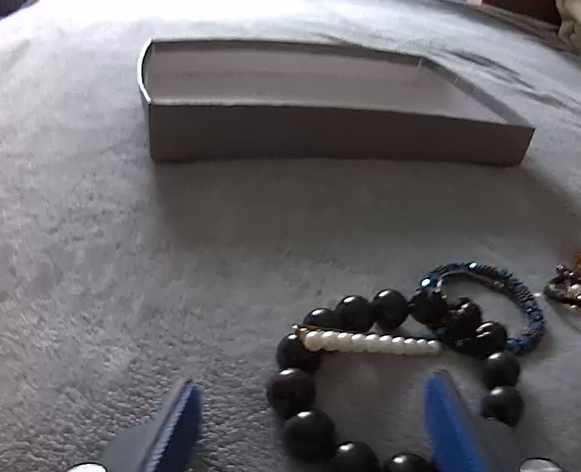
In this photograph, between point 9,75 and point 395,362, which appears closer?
point 395,362

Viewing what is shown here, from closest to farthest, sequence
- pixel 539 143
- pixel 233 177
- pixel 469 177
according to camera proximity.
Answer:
pixel 233 177 < pixel 469 177 < pixel 539 143

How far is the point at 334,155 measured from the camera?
0.290m

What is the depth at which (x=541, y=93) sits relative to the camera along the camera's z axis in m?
0.564

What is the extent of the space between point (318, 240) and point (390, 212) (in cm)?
5.5

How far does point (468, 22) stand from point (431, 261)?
103.7 centimetres

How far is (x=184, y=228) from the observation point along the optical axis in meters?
0.210

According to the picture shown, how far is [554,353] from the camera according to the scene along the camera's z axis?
15.7cm

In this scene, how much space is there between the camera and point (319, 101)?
0.383 metres

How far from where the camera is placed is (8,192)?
0.219m

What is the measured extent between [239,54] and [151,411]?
37.0 cm

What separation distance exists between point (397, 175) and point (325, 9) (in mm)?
688

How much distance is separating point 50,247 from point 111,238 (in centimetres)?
2.9

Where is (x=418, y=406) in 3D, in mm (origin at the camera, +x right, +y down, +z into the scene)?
(40, 53, 131)

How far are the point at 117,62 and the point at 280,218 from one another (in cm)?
32.7

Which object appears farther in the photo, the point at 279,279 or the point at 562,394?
the point at 279,279

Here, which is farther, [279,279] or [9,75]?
[9,75]

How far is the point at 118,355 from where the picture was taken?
0.141 m

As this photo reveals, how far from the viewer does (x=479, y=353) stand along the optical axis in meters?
0.147

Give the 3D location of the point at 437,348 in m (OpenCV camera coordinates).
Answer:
(0.052, 0.039, 0.150)

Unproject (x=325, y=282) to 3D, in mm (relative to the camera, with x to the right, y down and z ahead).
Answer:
(15, 19, 189)

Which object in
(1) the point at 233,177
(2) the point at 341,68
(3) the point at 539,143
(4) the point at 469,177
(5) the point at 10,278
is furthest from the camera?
(2) the point at 341,68

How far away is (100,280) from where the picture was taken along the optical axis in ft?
0.564
